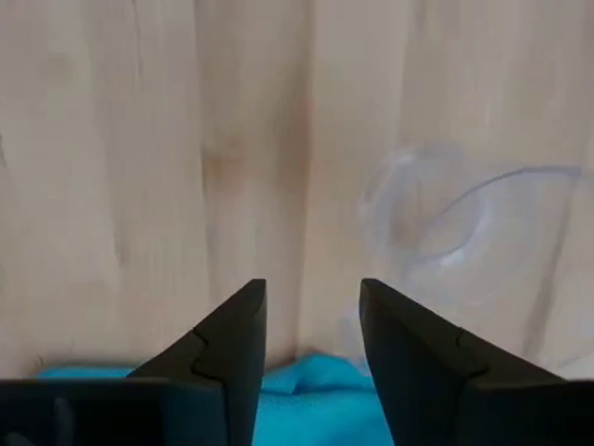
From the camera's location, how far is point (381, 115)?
18.3 cm

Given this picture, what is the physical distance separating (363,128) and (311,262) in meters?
0.070

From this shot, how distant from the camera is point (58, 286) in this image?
0.200 m

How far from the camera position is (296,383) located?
0.711ft

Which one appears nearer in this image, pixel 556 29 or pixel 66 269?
pixel 556 29

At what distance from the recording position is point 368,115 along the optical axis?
0.182 meters

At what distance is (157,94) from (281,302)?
11.7 centimetres

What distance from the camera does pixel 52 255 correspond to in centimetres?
19.4

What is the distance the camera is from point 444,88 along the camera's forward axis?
180 mm

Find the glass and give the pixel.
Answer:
(507, 242)

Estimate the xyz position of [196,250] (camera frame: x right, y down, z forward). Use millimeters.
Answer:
(-50, 14, 198)

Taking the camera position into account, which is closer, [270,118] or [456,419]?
[456,419]

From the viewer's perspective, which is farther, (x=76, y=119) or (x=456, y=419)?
(x=76, y=119)

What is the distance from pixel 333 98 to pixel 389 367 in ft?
0.414

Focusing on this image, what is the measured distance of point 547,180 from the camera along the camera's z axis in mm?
197

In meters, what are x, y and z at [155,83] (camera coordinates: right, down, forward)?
(-0.062, -0.061, 0.172)

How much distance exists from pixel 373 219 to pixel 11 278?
0.603ft

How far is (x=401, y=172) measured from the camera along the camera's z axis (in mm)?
192
